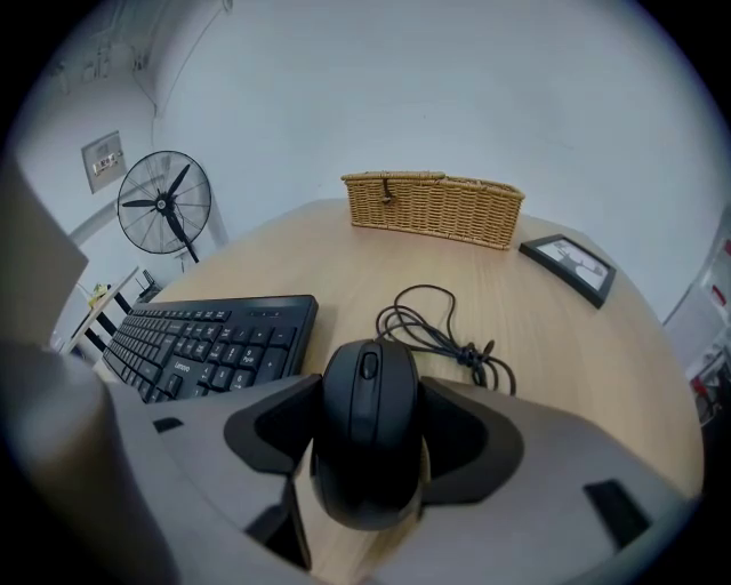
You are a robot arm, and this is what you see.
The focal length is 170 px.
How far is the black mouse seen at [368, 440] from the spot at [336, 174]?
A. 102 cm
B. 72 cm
B
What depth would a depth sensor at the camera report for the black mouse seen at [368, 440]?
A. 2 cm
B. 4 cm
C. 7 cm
C
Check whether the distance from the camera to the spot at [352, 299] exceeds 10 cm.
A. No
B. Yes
B
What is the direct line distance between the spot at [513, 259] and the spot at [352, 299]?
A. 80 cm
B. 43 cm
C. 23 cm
C
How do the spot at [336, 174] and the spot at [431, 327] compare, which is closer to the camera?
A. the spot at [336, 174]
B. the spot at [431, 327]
B
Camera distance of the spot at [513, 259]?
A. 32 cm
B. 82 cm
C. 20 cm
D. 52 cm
C
